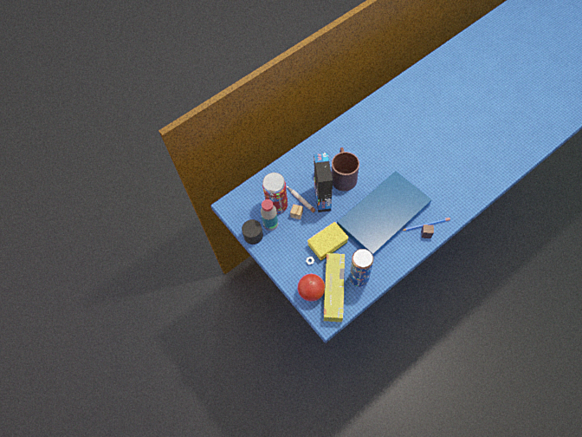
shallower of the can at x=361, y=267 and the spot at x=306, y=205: the can at x=361, y=267
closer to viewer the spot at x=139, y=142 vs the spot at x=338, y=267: the spot at x=338, y=267
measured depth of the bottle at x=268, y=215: 1.35 metres
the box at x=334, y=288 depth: 1.30 metres
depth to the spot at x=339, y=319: 1.28 metres
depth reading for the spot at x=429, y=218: 1.42 metres
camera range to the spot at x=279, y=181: 1.35 metres
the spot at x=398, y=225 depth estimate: 1.39 metres
